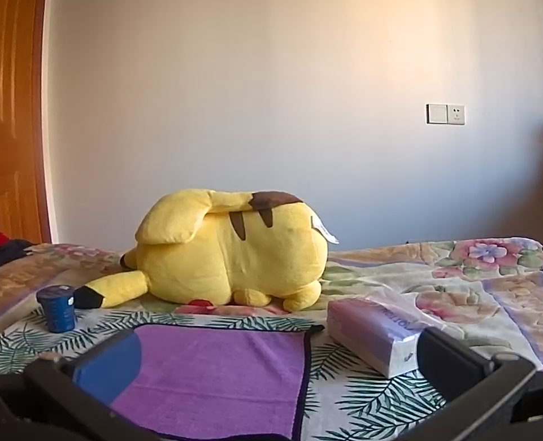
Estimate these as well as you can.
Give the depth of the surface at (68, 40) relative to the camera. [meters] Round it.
1.78 meters
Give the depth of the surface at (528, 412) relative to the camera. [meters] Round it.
0.07 meters
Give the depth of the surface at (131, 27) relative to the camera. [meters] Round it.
1.73 meters
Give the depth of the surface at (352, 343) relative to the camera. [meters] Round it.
0.54 meters
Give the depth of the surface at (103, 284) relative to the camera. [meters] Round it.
0.73 meters
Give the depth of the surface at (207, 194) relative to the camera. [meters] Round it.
0.81 meters
